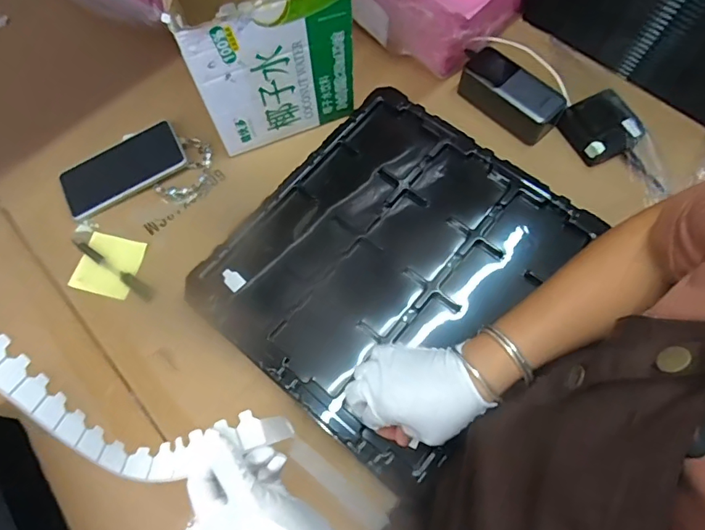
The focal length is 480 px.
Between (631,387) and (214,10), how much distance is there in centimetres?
60.3

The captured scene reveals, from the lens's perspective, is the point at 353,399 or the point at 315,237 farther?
the point at 315,237

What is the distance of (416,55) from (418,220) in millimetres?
255

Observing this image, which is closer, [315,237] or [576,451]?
[576,451]

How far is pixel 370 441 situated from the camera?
490mm

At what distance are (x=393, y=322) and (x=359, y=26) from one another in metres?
0.451

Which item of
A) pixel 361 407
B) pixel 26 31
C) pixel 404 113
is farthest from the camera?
pixel 26 31

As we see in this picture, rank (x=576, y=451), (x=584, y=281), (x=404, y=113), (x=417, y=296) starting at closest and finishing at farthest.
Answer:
(x=576, y=451), (x=584, y=281), (x=417, y=296), (x=404, y=113)

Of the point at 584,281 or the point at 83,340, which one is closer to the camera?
the point at 584,281

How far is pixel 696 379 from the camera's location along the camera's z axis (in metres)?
0.244

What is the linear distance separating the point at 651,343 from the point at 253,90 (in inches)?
18.41

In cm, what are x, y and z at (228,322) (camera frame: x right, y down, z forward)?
(-13.9, 6.5, 53.4)

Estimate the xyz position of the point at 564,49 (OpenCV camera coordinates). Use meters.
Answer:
(0.307, -0.311, 0.707)

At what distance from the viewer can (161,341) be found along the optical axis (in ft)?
1.846

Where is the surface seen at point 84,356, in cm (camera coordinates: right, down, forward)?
(-30.7, 10.5, 53.8)

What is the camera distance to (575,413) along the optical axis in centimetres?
30.3

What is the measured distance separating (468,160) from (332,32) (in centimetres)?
22.3

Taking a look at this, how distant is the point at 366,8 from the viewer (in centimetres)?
65.8

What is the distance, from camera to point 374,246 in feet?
1.848

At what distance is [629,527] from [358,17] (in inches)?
26.32

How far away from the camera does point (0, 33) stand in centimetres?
72.7

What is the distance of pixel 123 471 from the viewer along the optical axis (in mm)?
372

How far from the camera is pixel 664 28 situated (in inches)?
24.52
